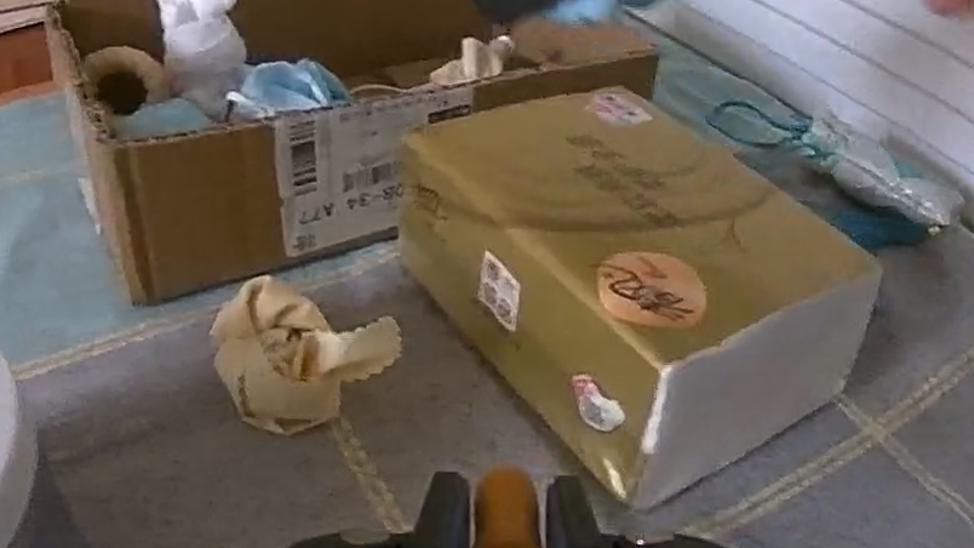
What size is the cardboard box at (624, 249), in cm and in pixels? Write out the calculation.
Physical size ≈ 14.0 cm
Endpoints: (498, 113), (787, 426)
Size in pixels = √((787 - 498)² + (426 - 113)²) = 426 px
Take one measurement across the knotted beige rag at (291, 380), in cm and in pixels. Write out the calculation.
Physical size ≈ 4.0 cm
Endpoints: (274, 432), (317, 307)
Size in pixels = √((317 - 274)² + (432 - 307)²) = 132 px
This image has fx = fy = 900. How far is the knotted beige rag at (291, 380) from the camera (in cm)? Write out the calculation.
Depth = focal length × physical size / size in pixels = 900 × 4.0 / 132 = 27.3 cm
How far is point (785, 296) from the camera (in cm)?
24.1
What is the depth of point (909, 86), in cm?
42.7
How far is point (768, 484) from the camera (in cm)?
26.3
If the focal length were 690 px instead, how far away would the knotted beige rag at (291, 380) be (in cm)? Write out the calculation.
Depth = focal length × physical size / size in pixels = 690 × 4.0 / 132 = 20.9 cm
